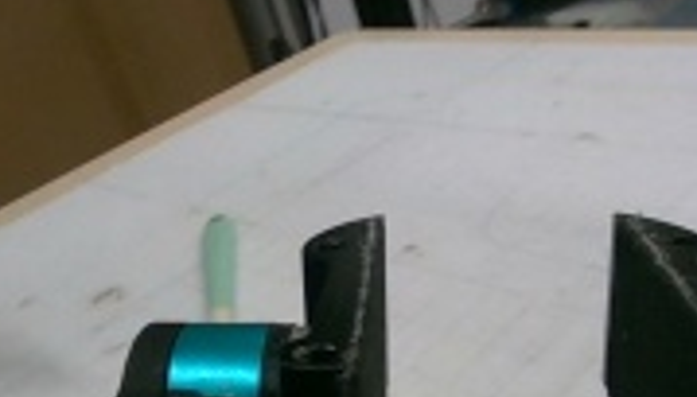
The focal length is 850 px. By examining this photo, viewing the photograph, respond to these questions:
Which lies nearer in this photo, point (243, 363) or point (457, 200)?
point (243, 363)

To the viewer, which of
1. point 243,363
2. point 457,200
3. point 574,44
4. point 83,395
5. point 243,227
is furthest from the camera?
point 574,44

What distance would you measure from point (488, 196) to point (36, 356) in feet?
0.725

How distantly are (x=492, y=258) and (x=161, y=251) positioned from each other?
0.193m

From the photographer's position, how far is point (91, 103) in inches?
79.42

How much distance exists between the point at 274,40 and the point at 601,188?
200.8cm

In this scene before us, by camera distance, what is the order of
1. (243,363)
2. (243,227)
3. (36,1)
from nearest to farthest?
(243,363)
(243,227)
(36,1)

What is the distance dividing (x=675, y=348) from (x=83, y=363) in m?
0.331

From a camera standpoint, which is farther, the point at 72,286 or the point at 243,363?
the point at 72,286

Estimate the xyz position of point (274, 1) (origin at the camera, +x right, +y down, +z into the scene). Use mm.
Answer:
(-188, -511, 2273)

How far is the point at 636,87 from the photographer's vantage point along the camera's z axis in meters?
0.465

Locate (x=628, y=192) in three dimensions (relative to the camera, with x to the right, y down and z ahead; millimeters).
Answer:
(123, -2, 363)

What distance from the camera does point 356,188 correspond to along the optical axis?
0.457 metres

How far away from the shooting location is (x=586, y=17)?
268.7cm

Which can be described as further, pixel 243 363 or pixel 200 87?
pixel 200 87

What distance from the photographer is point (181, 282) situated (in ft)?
1.366

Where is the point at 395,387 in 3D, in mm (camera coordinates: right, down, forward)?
(17, 66, 292)

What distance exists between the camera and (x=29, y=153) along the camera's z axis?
6.404ft

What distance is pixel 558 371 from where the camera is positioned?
0.272 meters

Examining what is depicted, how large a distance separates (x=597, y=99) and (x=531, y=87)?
0.056m

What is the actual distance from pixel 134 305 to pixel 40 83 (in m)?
1.667

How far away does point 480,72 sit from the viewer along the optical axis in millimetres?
565

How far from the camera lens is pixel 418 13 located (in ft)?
5.330
